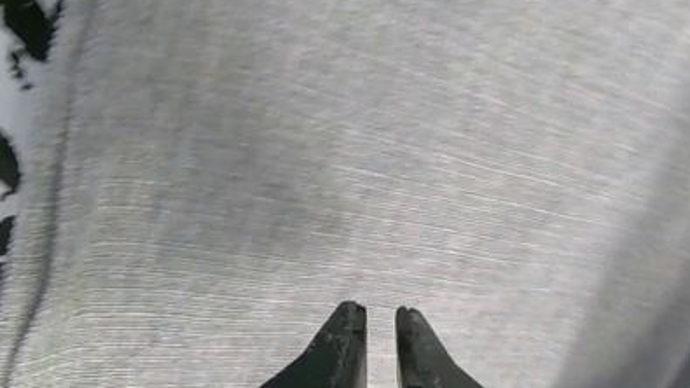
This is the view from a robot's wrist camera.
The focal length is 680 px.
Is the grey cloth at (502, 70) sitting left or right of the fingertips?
right
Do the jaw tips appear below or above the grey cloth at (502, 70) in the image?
below
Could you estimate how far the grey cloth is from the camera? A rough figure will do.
7 inches
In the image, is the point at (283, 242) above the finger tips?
yes
